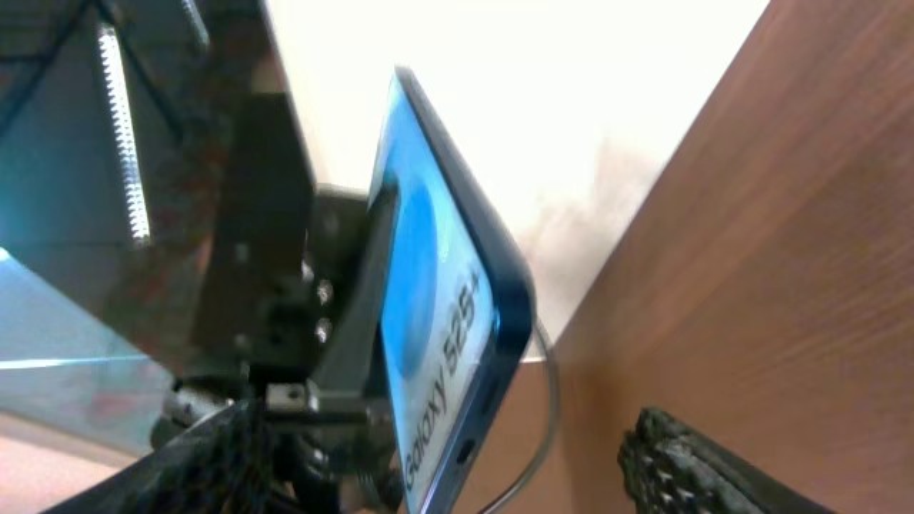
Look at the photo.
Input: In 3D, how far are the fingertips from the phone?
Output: about 2.3 centimetres
